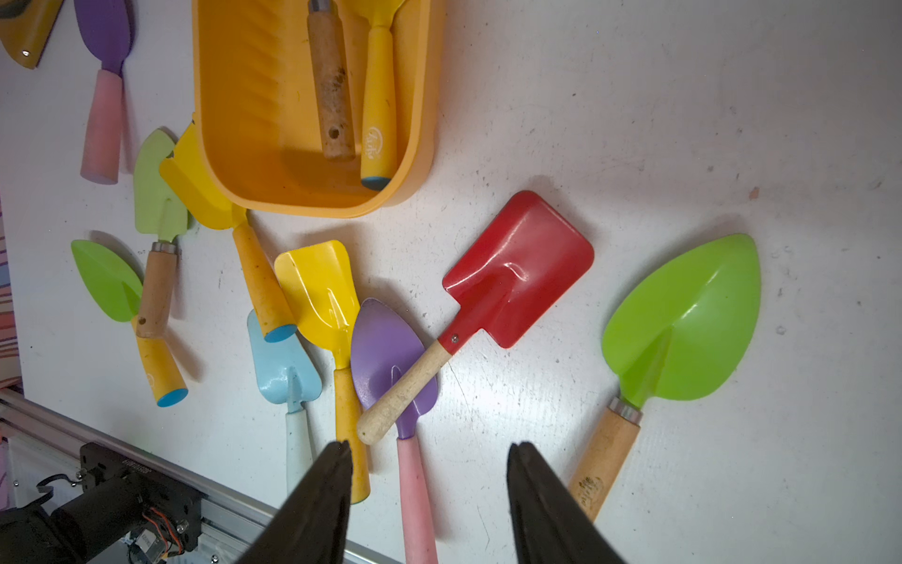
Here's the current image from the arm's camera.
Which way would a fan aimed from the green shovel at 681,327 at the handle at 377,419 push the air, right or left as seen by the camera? left
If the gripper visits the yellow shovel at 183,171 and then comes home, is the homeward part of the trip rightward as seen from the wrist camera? yes
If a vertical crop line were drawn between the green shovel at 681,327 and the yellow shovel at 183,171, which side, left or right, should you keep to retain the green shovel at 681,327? right
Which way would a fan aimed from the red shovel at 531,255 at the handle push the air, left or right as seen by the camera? left
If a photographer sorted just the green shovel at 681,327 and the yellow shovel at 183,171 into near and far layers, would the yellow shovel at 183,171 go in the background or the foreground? the background
